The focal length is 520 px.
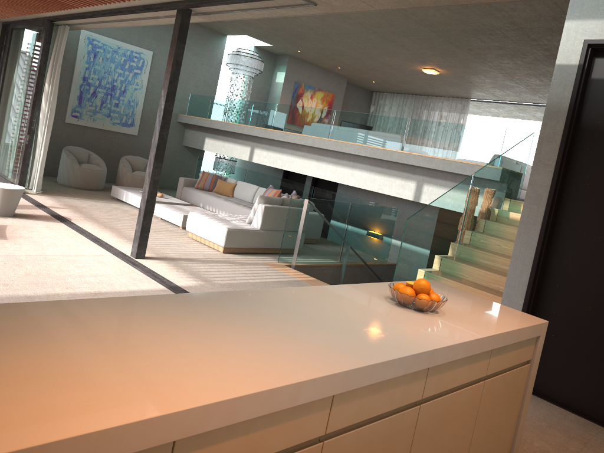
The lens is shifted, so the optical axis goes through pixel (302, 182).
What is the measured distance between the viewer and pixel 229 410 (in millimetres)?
1387

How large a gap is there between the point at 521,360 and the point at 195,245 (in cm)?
529

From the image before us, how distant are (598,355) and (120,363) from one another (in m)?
4.02

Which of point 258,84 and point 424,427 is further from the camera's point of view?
point 258,84

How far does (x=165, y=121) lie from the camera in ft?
19.7

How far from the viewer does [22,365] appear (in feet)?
4.37

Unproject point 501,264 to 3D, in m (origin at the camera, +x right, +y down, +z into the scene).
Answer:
(2.38, 0.97, 6.21)

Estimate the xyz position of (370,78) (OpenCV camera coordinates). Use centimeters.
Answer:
(209, -320, 1597)

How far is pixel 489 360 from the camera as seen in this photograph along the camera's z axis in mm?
2618

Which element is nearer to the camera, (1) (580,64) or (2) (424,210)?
(1) (580,64)

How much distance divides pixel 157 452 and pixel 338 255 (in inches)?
283

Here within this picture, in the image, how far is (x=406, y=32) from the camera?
10.1 m

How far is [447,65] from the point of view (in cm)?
1213

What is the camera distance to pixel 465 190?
650 centimetres

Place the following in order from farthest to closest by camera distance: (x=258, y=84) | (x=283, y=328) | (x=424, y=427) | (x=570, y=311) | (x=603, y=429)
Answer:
1. (x=258, y=84)
2. (x=570, y=311)
3. (x=603, y=429)
4. (x=424, y=427)
5. (x=283, y=328)

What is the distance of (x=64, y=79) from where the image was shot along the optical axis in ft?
37.0

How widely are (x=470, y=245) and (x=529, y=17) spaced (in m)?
3.69

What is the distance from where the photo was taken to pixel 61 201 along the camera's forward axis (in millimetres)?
8743

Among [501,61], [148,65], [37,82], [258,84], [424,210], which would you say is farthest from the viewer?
[258,84]

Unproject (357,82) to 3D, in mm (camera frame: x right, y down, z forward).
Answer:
(1826, -3327, 17260)

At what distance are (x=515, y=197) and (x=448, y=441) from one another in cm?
579

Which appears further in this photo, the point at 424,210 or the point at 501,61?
the point at 501,61

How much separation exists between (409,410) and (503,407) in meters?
1.05
